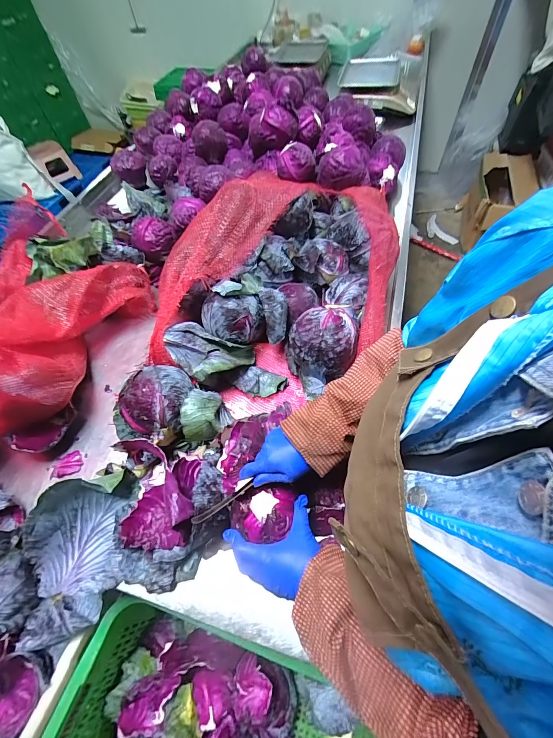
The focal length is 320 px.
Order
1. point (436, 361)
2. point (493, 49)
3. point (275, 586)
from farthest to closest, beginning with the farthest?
point (493, 49)
point (275, 586)
point (436, 361)

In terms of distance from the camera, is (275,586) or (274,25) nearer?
(275,586)

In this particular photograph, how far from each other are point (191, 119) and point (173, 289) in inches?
35.97

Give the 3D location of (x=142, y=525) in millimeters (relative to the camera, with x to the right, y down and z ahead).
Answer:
(-222, 259, 523)

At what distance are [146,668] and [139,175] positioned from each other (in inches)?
55.78

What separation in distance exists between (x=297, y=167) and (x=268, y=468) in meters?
0.790

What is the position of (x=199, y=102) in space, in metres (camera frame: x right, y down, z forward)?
(-0.274, -0.940, 1.116)

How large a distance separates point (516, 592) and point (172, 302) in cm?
64.5

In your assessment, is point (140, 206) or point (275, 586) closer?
point (275, 586)

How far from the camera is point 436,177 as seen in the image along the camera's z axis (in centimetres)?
200.1

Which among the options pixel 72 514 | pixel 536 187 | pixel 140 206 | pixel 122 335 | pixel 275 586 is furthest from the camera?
pixel 536 187

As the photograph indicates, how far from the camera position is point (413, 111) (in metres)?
1.230

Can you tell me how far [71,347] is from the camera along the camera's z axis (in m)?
0.714

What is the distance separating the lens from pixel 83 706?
58.7cm

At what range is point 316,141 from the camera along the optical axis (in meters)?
0.937

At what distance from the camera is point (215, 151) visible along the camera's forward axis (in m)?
1.026

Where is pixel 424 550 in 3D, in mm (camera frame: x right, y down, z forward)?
(94, 115, 201)

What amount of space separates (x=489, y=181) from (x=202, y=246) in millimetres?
1788

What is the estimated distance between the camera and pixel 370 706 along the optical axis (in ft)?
0.962

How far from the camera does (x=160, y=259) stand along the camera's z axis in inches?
33.94

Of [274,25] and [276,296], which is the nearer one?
[276,296]

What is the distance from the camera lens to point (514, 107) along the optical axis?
5.500 feet

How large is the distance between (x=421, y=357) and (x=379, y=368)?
150 mm
